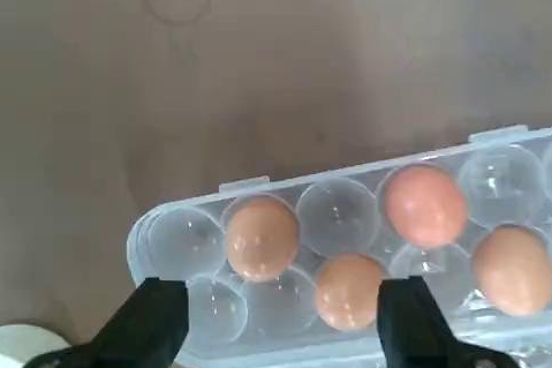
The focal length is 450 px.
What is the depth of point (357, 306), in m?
0.251
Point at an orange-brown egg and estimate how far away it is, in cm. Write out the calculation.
Location: (424, 202)
Edge pixels: (395, 175), (456, 237)
Size in the image = sqrt((456 - 395)^2 + (237 - 175)^2) = 87 px
Physical size ≈ 4.6 cm
Distance = focal length * physical size / size in the image = 450 * 4.6 / 87 = 23.8 cm
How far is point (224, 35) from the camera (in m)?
0.273
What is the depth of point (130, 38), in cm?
27.8
